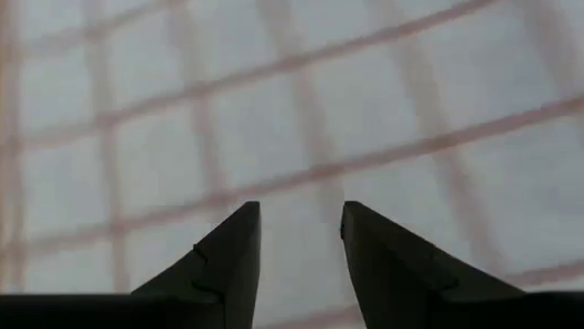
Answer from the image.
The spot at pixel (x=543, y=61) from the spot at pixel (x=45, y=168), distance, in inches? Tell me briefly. Somewhere around 11.2 inches.
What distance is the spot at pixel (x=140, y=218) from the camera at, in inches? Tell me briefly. About 7.7 inches.
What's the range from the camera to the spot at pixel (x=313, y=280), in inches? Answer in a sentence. I'd say 6.8 inches.
